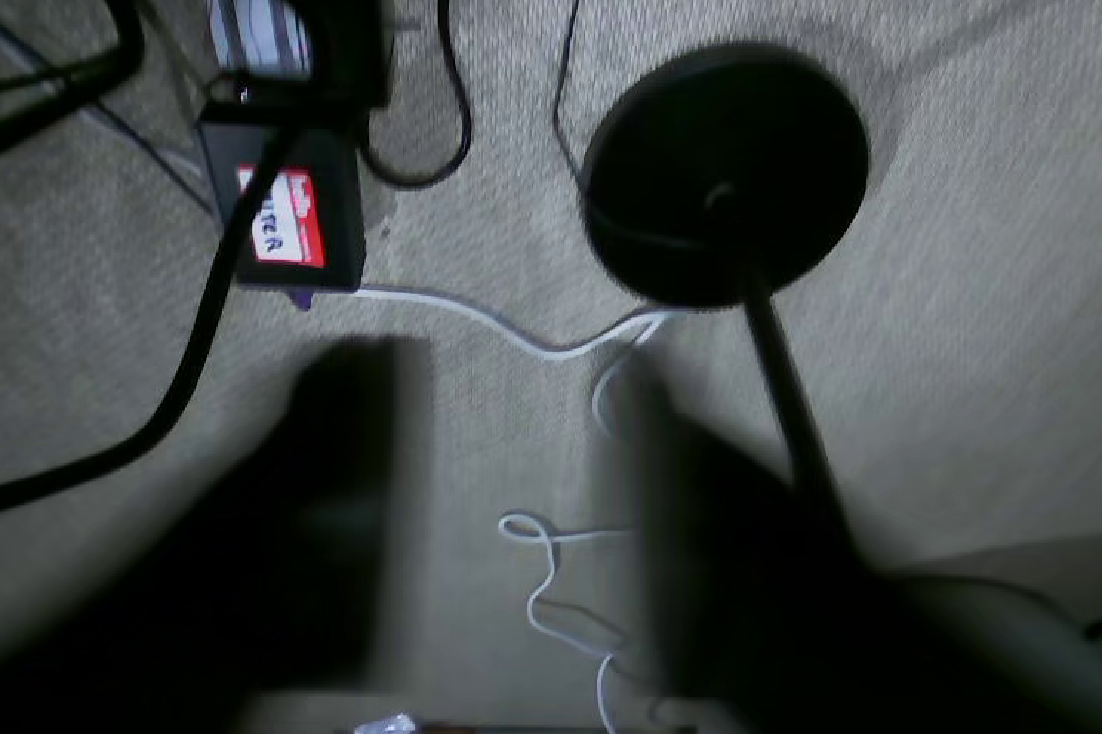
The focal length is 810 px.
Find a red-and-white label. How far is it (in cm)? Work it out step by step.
Pixel: (291, 244)
Edges: (288, 169), (288, 262)
Apparent size = 262 - 169 = 93 px
Real size ~ 6.6 cm
Distance from the camera = focal length * real size / apparent size = 810 * 6.6 / 93 = 57.5 cm
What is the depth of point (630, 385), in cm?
82.1
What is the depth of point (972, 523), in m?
1.02
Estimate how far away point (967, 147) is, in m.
0.62
